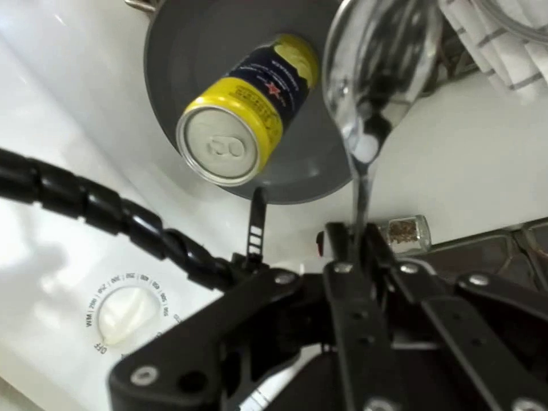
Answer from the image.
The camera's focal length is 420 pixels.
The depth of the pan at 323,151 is 37.8 centimeters.
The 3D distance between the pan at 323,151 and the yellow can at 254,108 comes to 14.6 centimeters.
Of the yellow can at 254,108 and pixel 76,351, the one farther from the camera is pixel 76,351.
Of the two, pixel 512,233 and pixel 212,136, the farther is pixel 512,233.
